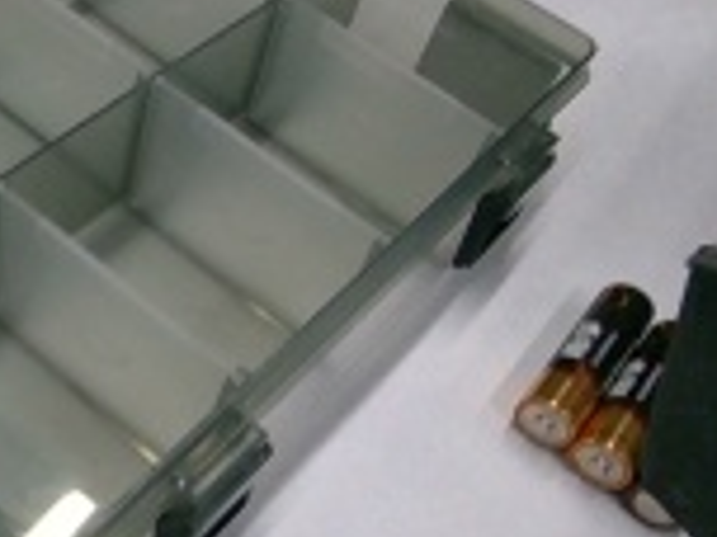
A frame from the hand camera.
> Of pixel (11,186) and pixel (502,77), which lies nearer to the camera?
Pixel (11,186)
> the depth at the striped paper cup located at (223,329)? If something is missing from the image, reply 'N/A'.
N/A
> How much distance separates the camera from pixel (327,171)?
27.7 centimetres
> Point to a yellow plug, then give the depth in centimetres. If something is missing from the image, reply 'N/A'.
N/A
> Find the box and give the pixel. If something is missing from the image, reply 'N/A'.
(63,237)
